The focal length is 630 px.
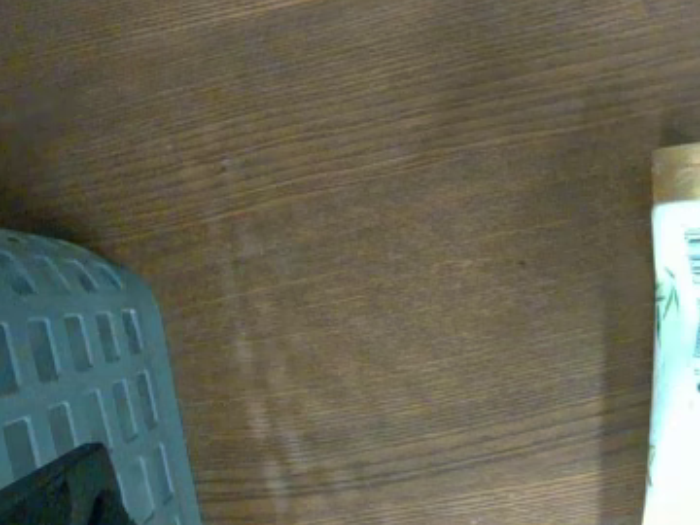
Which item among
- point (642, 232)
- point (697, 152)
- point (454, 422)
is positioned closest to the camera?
point (697, 152)

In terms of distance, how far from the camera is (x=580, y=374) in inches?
12.73

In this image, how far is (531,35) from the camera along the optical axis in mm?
328

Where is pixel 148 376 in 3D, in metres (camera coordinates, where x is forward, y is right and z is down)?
(0.343, -0.102, 0.059)

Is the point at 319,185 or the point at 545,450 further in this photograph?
the point at 319,185

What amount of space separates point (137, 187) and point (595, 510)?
1.031 feet

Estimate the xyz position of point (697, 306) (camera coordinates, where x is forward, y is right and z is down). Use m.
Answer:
(0.277, 0.163, 0.021)

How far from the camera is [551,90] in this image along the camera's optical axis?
0.325m

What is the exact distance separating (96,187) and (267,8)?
0.145 m

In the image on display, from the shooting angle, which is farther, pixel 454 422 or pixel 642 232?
pixel 454 422

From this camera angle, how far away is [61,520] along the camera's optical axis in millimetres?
89

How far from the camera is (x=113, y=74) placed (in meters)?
0.389

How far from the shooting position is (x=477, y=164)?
1.102 feet

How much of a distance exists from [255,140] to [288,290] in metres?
0.087

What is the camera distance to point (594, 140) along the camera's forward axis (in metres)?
0.320

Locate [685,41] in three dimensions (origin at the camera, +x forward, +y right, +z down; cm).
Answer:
(30.7, 17.5, -11.6)

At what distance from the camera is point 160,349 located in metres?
0.371

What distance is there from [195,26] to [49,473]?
33.5 centimetres

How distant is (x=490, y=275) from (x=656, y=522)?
14.8 centimetres

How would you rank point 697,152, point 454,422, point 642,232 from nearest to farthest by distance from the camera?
1. point 697,152
2. point 642,232
3. point 454,422

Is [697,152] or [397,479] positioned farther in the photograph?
[397,479]

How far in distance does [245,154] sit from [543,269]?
7.03 inches

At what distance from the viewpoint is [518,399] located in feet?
1.089
